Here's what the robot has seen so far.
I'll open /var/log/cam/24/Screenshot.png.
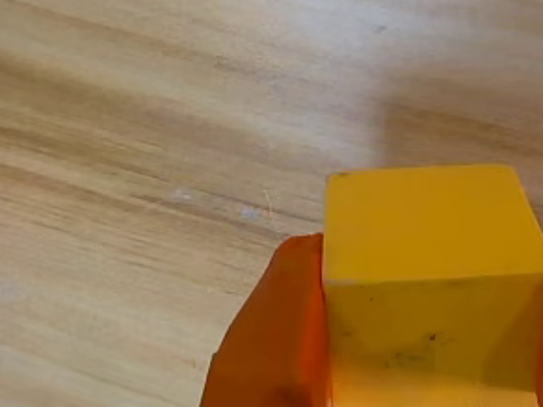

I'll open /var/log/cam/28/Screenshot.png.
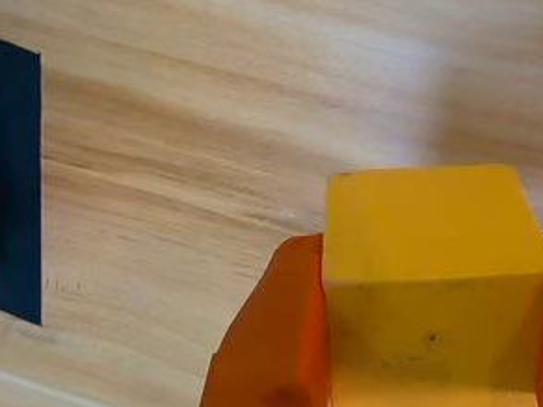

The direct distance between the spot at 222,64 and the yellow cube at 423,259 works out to 0.113 m.
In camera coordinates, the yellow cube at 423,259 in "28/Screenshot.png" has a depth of 0.127 m.
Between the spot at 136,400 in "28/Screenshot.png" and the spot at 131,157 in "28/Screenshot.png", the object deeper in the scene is the spot at 136,400 in "28/Screenshot.png".
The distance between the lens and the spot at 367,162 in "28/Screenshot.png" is 0.213 m.
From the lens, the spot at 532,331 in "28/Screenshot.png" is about 0.126 m away.
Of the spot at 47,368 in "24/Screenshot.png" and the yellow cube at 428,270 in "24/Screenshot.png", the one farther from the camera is the spot at 47,368 in "24/Screenshot.png".
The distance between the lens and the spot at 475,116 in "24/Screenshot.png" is 0.166 m.
